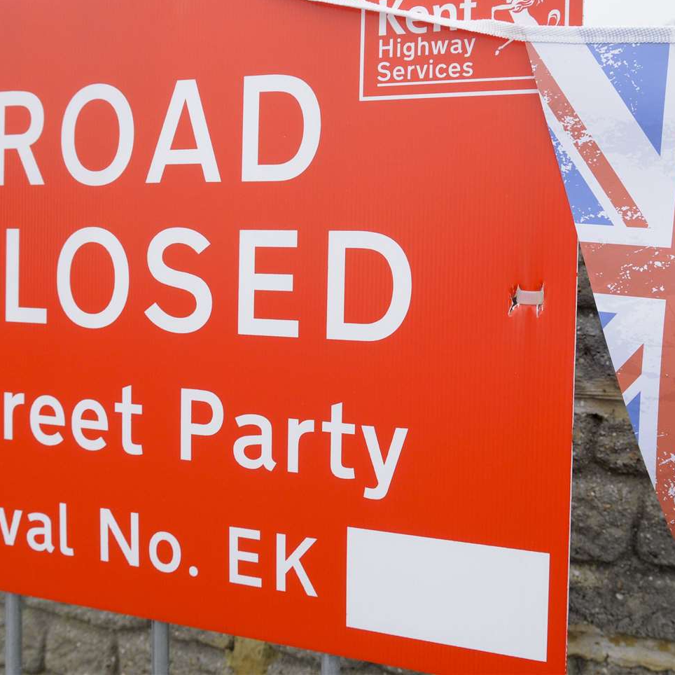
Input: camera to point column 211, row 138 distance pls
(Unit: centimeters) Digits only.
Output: 100.0
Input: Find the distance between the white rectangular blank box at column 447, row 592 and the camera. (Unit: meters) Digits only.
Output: 0.938
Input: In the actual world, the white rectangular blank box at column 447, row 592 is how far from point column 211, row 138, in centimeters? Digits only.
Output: 46.7
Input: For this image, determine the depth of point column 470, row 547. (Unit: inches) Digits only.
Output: 36.6
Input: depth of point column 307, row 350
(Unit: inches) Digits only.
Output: 38.2
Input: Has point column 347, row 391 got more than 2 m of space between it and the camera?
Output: no
